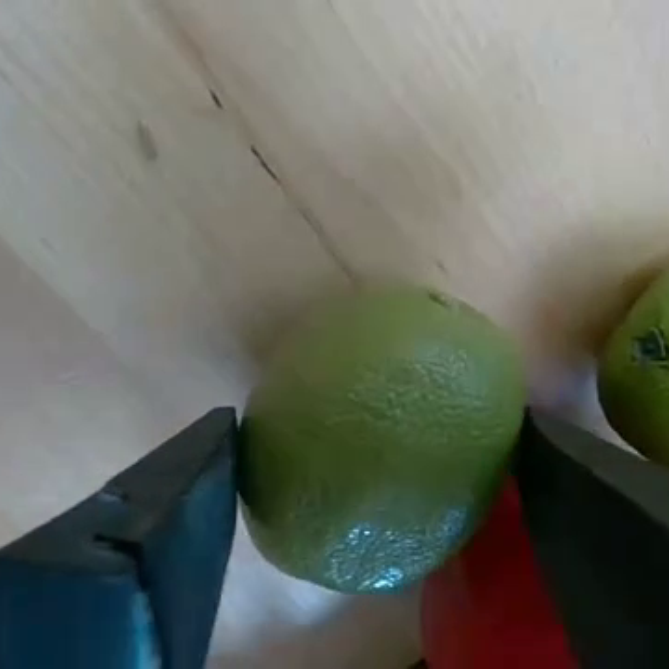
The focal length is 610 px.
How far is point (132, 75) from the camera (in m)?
0.101
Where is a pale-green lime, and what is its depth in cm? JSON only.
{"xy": [381, 437], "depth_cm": 9.0}
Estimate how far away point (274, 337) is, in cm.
12.6
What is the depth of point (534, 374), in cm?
14.0
